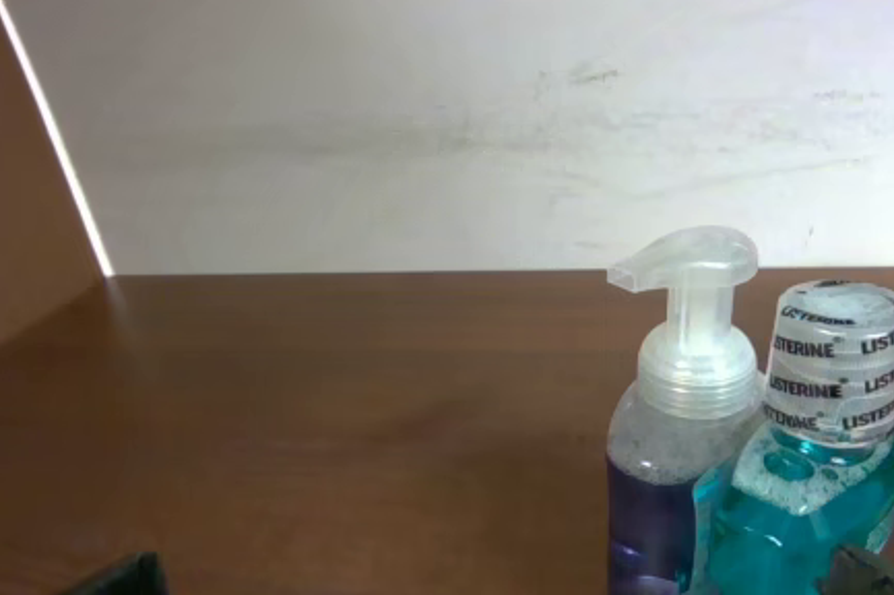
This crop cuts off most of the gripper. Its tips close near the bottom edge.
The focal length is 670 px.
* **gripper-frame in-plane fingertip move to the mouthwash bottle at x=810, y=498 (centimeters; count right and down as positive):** [+7.6, +3.2]
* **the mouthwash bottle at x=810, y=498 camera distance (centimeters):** 16.2
